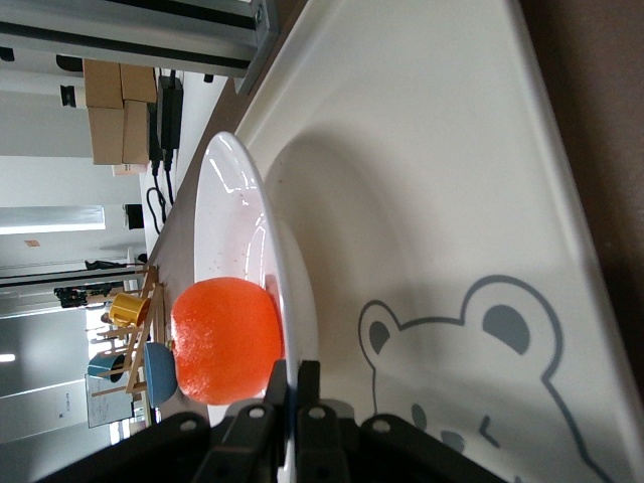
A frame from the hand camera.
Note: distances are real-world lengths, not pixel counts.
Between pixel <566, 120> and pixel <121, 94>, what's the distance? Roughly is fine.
approx. 90 cm
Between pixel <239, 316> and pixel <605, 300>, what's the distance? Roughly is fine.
approx. 17 cm
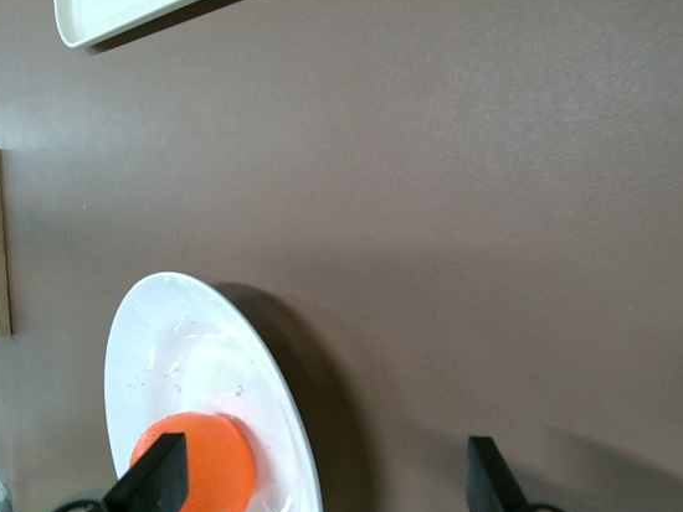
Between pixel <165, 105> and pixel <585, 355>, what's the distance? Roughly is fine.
approx. 30 cm
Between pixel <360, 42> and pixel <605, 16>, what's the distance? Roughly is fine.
approx. 11 cm
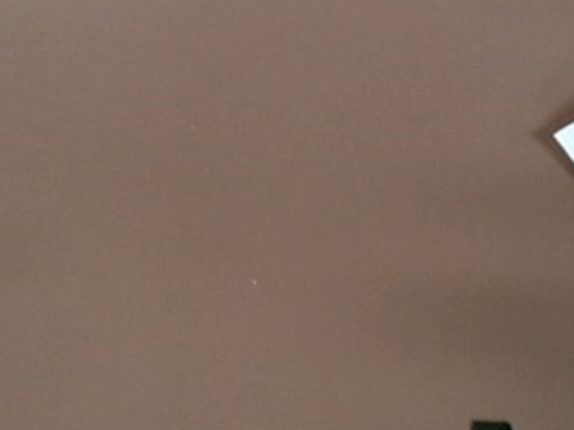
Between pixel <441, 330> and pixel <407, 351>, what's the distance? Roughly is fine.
approx. 3 cm
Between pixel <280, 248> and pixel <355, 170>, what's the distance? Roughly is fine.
approx. 7 cm
